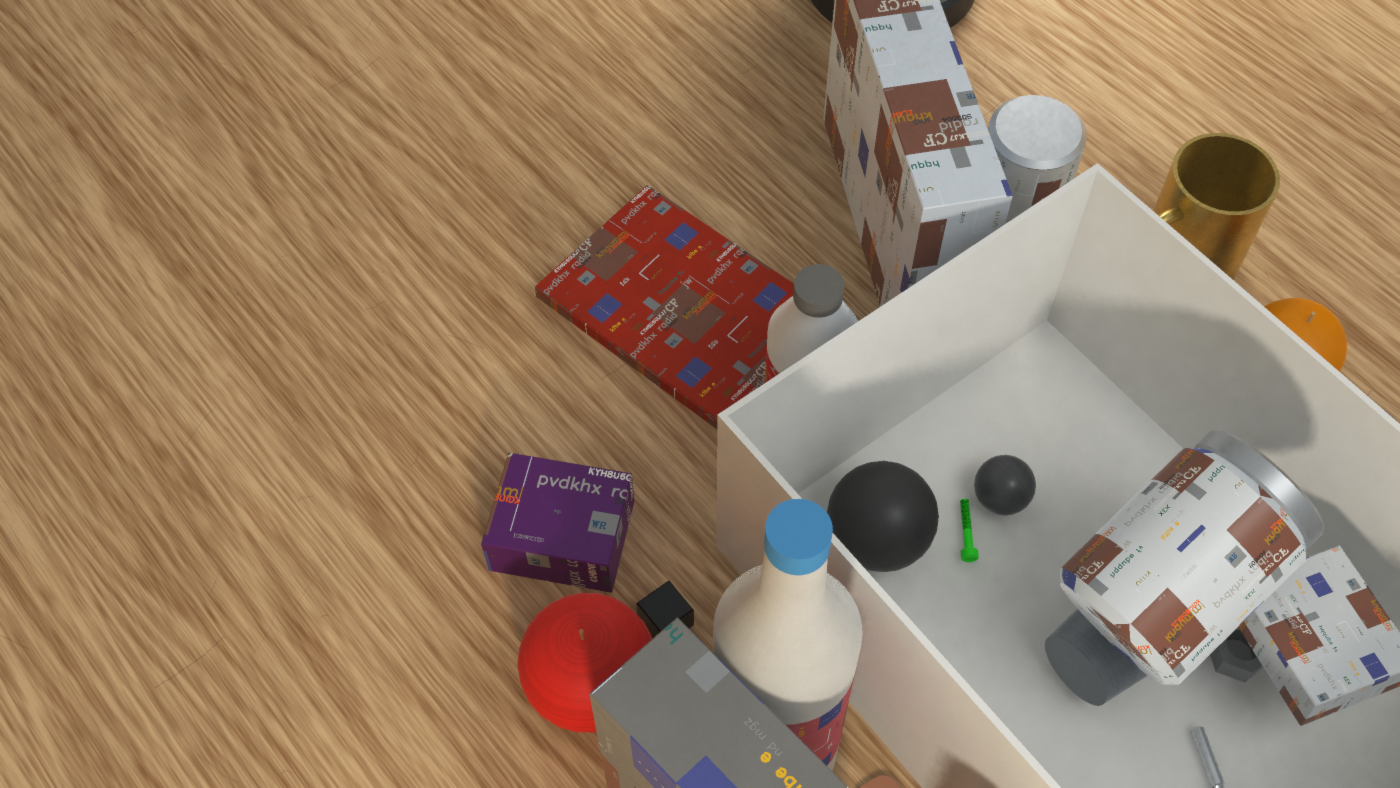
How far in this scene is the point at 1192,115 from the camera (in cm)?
120.1

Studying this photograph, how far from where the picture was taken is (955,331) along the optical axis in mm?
997

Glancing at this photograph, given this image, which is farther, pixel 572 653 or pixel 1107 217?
pixel 1107 217

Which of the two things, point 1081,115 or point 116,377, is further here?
point 1081,115

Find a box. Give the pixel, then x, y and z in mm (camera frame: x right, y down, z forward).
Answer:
[909, 140], at (133, -161, 970)

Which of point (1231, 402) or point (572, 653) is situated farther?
point (1231, 402)

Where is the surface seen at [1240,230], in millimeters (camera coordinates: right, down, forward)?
(367, -111, 1039)

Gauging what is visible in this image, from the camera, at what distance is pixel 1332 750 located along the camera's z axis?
933mm

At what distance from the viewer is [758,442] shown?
0.920 meters

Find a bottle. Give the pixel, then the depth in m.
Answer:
(794,629), 0.732 m

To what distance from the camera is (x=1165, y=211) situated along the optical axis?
1.042m

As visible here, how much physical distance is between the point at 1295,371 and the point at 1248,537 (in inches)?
5.28

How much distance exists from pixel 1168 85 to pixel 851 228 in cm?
29.5

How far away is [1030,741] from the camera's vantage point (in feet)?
3.073

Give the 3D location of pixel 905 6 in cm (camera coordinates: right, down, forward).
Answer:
(13.8, -26.1, 103.1)

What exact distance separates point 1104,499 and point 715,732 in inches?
15.53

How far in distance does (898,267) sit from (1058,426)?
157 mm

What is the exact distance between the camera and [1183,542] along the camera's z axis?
0.824 m

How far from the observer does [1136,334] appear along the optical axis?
101.5cm
